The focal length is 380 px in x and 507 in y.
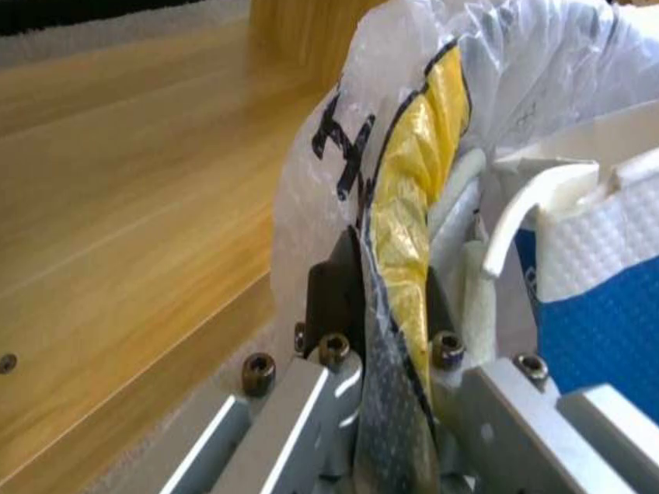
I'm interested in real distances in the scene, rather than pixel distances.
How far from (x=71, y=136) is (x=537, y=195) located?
0.496 meters

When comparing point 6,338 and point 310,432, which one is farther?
point 6,338

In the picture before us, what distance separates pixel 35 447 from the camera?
10.49 inches

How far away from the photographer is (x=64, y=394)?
0.290 m

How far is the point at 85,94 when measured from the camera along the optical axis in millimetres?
498

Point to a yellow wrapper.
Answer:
(414, 181)

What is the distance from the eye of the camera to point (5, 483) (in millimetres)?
252

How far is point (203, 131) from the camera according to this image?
0.516 m

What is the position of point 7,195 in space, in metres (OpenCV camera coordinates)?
(-0.323, -0.039, 0.380)

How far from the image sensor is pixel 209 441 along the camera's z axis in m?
0.078

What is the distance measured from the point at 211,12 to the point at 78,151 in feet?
1.847

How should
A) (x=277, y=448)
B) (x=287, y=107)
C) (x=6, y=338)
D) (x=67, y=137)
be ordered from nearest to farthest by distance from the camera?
(x=277, y=448), (x=6, y=338), (x=67, y=137), (x=287, y=107)

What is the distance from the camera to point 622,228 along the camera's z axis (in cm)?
14.0

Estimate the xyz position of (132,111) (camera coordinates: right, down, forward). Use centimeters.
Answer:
(-25.9, -13.4, 50.2)

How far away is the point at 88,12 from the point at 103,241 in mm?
545

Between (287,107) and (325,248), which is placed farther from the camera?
(287,107)

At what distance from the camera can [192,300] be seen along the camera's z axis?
0.366 meters

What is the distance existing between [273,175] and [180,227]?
0.450 feet
